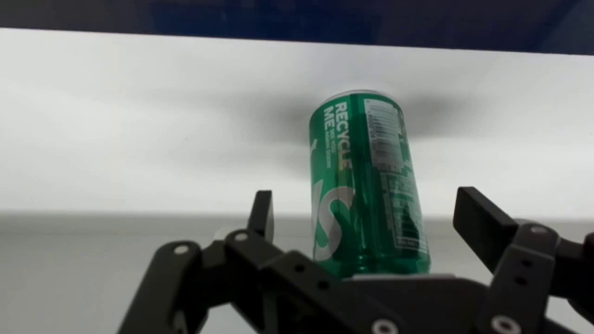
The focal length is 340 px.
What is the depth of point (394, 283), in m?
0.093
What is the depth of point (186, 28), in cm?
16.3
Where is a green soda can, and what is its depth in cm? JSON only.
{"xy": [370, 240], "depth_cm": 15.6}
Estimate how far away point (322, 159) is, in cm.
19.0
